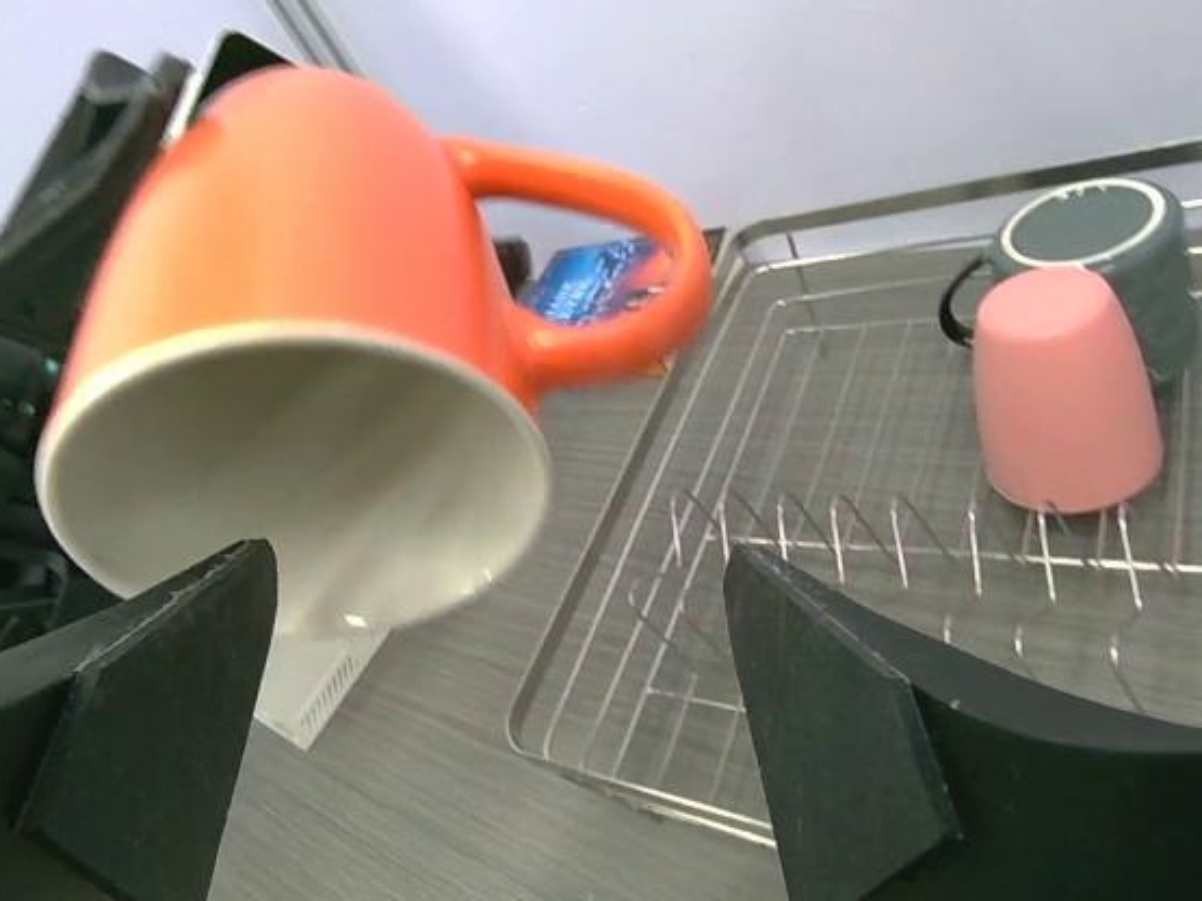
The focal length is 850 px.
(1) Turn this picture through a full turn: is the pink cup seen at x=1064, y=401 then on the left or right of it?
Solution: Right.
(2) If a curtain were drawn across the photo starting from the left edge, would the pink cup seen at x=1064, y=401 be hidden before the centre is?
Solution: No.
